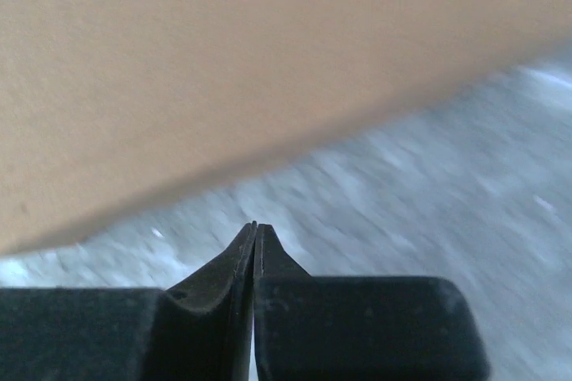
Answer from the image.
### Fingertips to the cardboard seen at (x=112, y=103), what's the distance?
The cardboard is 3.9 in away.

